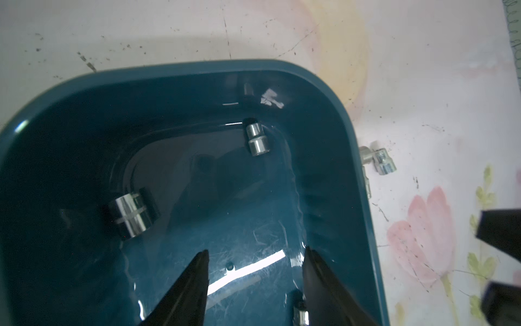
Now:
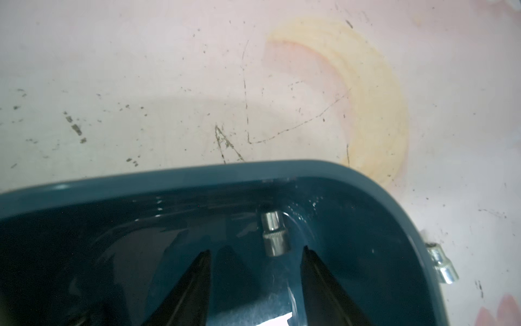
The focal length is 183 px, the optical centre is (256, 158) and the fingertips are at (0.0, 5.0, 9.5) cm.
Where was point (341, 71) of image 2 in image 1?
[310, 8]
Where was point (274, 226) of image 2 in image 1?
[256, 132]
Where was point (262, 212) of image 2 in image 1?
[247, 124]
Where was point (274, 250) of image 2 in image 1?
[257, 148]
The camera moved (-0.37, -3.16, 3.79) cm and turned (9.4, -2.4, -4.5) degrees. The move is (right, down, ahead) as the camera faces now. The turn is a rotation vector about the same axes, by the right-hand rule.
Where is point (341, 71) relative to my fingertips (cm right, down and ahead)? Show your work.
In image 1: (310, 8)
Lens distortion: small
Without the rotation = (310, 8) rotated by (-9.4, 2.4, 4.5) degrees = (322, 55)
Shift in x = 322 − 341 = -19 px
Pixels from centre = 322 − 256 = 66 px
Depth = (focal length × move right − pixels from centre × move ahead) ÷ shift = (183 × (-0.37) − 66 × 3.79) ÷ (-19) = (-67.71 − 250.14) ÷ (-19) = -317.85 ÷ (-19) = 16.7 cm
Right of the camera ≈ 7.7 cm
Down from the camera ≈ -7.4 cm
From the fingertips = (right, down, depth) − fingertips = (7.7, -7.4, 16.7) − (0.0, 5.0, 9.5) = (7.7, -12.4, 7.2) cm
Between the fingers? no
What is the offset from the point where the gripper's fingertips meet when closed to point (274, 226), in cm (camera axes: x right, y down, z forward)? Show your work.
In image 1: (256, 132)
Lens distortion: small, but non-square pixels can throw off triangulation
Depth by eye ≈ 11.3 cm
Right of the camera ≈ 1.1 cm
Down from the camera ≈ 3.9 cm
From the fingertips = (right, down, depth) − fingertips = (1.1, 3.9, 11.3) − (0.0, 5.0, 9.5) = (1.1, -1.1, 1.8) cm
Between the fingers? no
